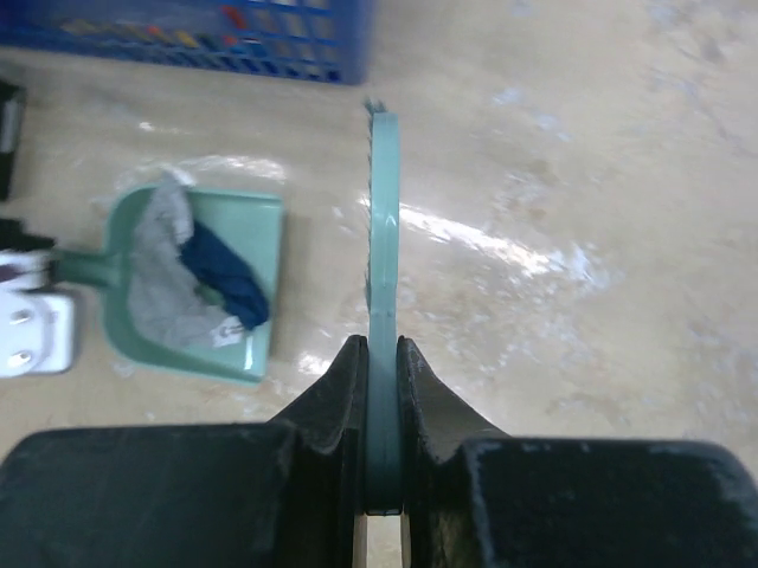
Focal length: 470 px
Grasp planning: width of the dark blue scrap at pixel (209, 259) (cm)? Approximately 3.1 centimetres.
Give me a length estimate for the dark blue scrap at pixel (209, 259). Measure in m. I'd say 0.089 metres.
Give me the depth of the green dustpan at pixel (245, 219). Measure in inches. About 14.8 inches from the camera.
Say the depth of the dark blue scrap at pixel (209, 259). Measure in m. It's 0.366 metres away.
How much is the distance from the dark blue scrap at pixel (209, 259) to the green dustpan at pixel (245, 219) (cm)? ~4.3 centimetres
